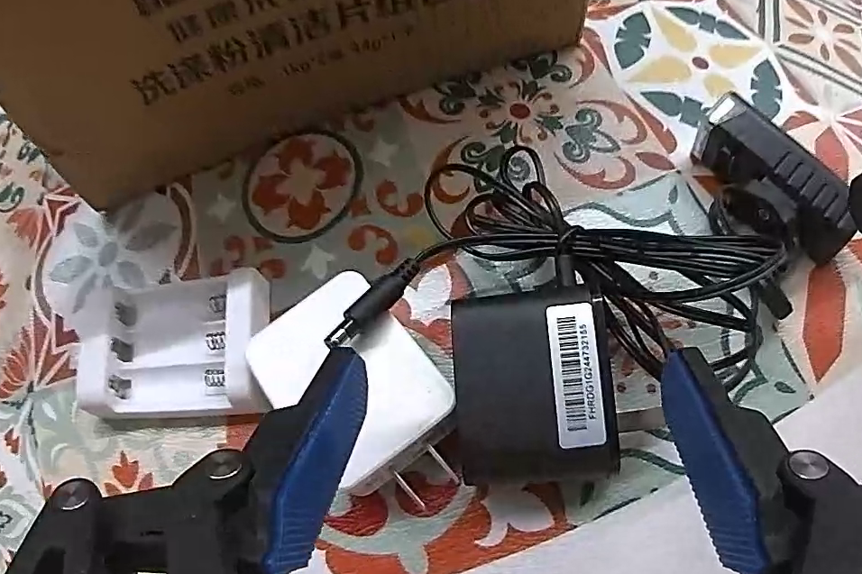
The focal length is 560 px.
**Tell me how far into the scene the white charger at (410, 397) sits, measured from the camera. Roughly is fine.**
It's roughly 14 cm from the lens.

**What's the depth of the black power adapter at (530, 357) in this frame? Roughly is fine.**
Its depth is about 14 cm.

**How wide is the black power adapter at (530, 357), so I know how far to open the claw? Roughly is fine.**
4 cm, roughly.

